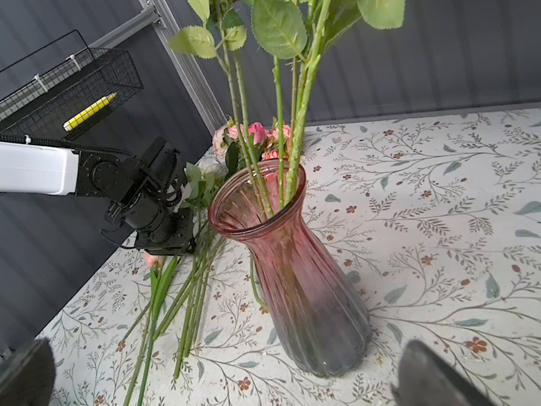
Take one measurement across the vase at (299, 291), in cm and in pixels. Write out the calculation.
Actual size ≈ 22.1 cm
Edge pixels: (244, 169), (336, 374)
Size in the image = sqrt((336 - 244)^2 + (374 - 169)^2) = 225 px
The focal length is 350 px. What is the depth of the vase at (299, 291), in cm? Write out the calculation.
Depth = focal length * actual size / size in the image = 350 * 22.1 / 225 = 34.4 cm
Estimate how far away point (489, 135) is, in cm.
54.1
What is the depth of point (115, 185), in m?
0.483
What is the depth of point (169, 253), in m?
0.591
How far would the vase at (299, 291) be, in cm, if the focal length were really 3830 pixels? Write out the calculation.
Depth = focal length * actual size / size in the image = 3830 * 22.1 / 225 = 376.2 cm
